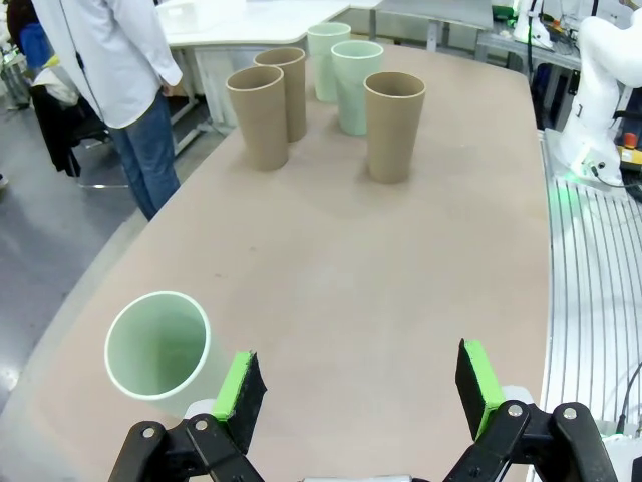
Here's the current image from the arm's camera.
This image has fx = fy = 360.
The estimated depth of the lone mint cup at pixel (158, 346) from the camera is 293 mm.
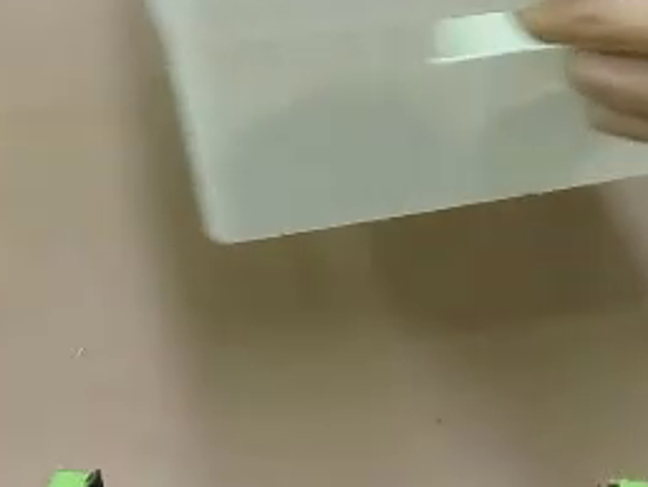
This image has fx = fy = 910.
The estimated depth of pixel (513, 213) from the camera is 546 mm.
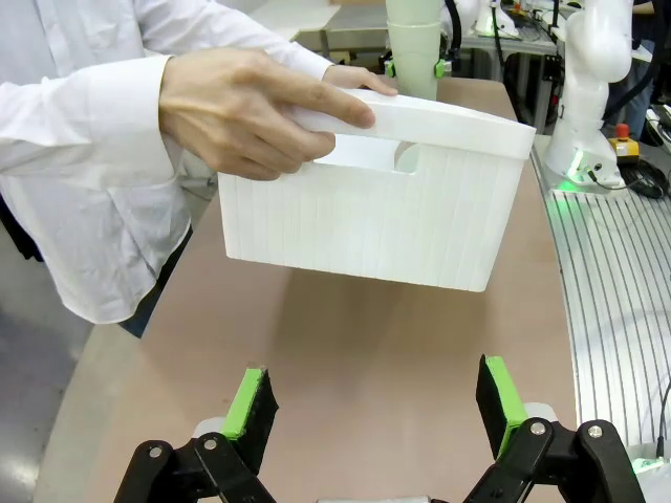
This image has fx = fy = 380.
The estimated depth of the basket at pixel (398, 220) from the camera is 301 mm.
